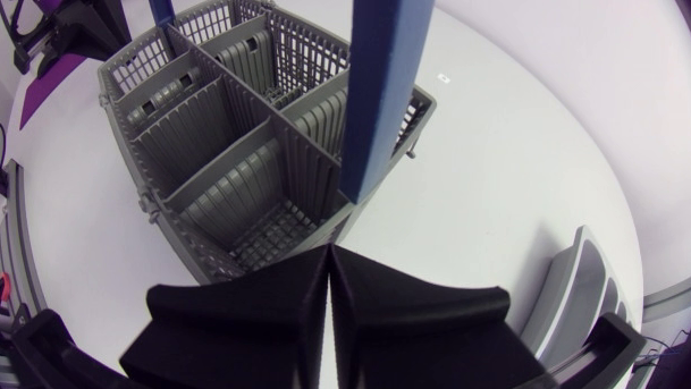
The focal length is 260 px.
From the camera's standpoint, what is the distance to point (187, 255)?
0.293 ft

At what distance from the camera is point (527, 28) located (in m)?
0.36

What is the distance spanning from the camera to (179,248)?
0.09 meters

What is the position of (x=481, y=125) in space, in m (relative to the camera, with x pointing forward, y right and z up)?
(0.306, 0.186, 0.091)

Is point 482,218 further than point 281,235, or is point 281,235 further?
point 482,218

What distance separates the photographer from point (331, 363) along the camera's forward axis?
0.578 ft

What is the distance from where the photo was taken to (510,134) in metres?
0.31

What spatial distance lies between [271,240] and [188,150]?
0.312 ft

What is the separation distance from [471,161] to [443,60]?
0.19 meters

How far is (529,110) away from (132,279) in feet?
1.96

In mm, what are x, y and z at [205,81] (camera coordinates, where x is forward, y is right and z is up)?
(168, -110, 89)

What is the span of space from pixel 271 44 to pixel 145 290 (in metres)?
0.26

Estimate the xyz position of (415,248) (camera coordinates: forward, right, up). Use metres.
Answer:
(0.226, 0.064, -0.050)

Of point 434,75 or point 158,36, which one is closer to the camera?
point 158,36

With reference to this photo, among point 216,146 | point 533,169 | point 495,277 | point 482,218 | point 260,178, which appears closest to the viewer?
point 260,178

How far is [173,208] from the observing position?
0.11 meters

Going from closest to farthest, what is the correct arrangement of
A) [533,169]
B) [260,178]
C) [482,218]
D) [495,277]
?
[260,178] → [495,277] → [482,218] → [533,169]

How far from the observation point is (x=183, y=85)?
0.16 meters

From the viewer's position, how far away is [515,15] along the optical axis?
1.171ft

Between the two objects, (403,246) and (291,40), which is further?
(403,246)

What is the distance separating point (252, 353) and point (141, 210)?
249 millimetres

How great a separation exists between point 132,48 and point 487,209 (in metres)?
0.40

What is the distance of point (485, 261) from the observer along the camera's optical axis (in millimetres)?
231
